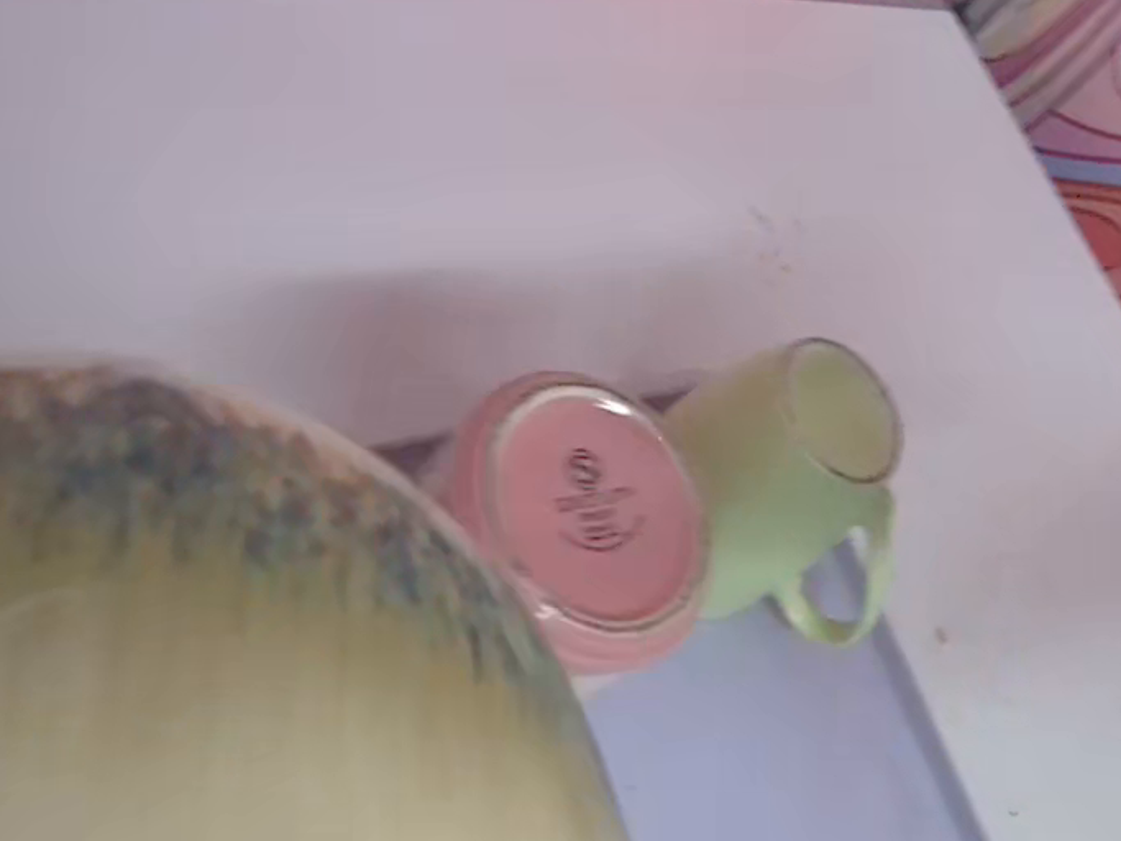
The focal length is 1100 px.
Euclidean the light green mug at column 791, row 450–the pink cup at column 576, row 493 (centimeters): 10
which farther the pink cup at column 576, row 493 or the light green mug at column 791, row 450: light green mug
